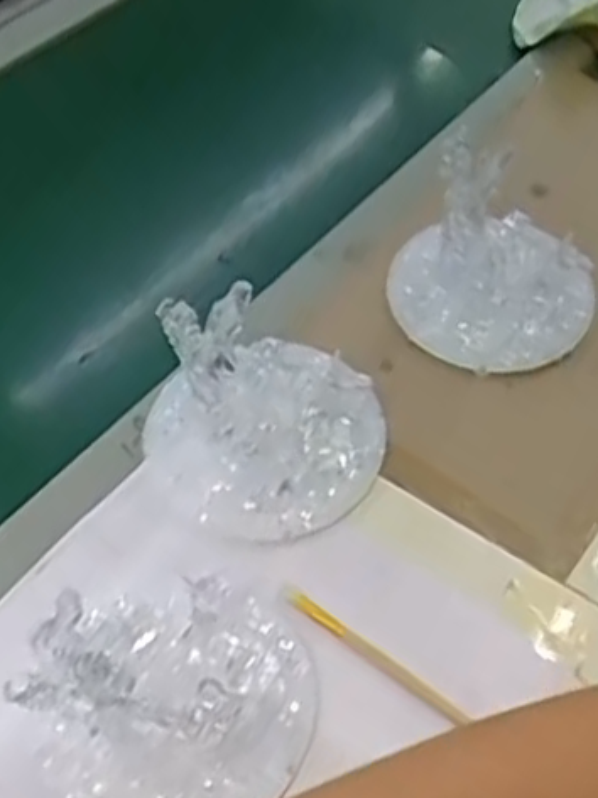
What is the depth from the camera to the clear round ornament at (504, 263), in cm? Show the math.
Edge pixels: (506, 156), (414, 344)
Real size parallel to the image plane ≈ 12.6 cm
Apparent size = √((506 - 414)² + (344 - 156)²) = 209 px
Focal length ≈ 1010 px
Depth = focal length × real size / apparent size = 1010 × 12.6 / 209 = 60.9 cm
